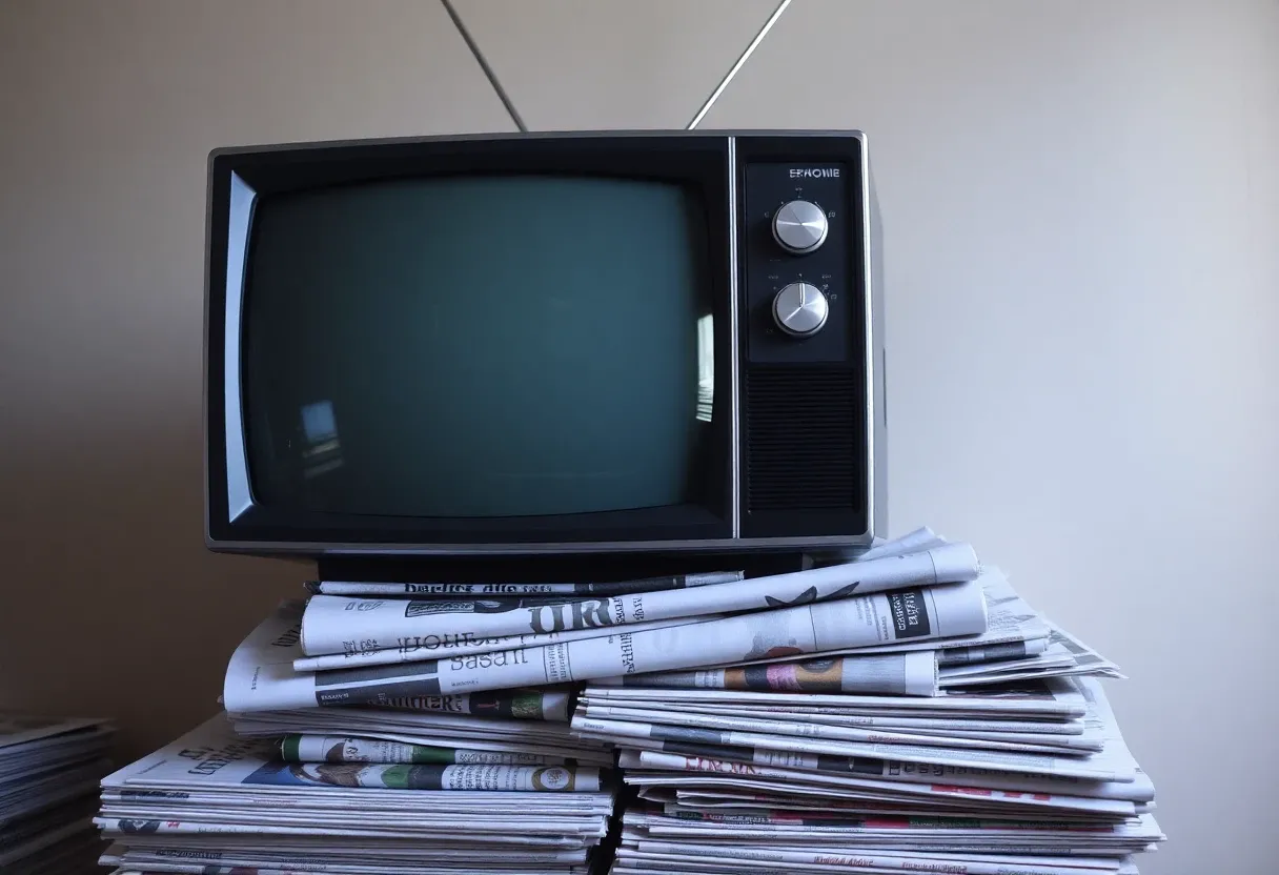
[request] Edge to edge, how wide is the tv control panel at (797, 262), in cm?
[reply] 6.1 cm
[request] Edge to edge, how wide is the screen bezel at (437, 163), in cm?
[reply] 31.7 cm
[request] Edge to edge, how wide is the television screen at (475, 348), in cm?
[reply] 28.8 cm
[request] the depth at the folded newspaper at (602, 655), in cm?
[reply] 67.3 cm
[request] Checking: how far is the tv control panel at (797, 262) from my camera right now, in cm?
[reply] 69.5 cm
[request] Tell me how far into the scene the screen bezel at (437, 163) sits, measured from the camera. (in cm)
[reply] 73.0 cm
